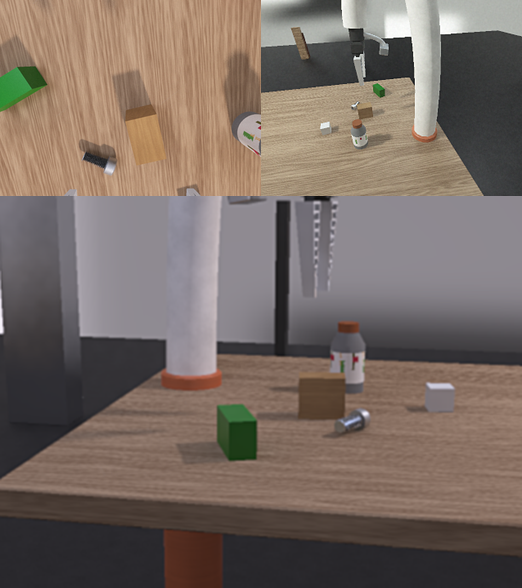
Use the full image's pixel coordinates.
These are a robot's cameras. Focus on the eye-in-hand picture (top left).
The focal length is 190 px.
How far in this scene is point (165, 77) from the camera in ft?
0.85

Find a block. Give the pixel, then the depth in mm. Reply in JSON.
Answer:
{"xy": [145, 134], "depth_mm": 219}

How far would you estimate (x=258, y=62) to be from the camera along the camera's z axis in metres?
0.26

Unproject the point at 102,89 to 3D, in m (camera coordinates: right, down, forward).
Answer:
(-0.040, -0.012, 0.262)

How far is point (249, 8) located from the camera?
0.24 m

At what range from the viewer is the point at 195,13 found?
0.801 ft

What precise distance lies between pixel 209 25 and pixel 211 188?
0.802ft

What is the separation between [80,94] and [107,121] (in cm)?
5.6

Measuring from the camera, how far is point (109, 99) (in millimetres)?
265

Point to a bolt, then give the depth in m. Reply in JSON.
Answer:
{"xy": [101, 162], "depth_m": 0.263}

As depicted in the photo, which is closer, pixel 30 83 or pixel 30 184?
pixel 30 83

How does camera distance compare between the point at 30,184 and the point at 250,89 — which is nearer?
the point at 250,89

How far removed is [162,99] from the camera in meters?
0.27

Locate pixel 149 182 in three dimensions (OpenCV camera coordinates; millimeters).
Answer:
(30, 132, 290)

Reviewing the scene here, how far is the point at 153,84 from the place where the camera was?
261mm

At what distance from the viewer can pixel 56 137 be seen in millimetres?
275

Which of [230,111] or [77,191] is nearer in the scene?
[230,111]

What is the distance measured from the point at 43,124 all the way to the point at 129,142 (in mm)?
128

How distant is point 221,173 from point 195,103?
0.396ft
